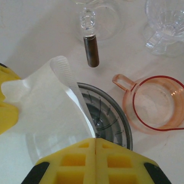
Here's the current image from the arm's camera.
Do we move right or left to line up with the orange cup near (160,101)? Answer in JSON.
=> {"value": "right"}
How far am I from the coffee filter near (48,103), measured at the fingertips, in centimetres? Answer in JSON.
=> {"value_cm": 5.3}
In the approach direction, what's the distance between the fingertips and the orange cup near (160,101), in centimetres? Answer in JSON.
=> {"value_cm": 17.5}
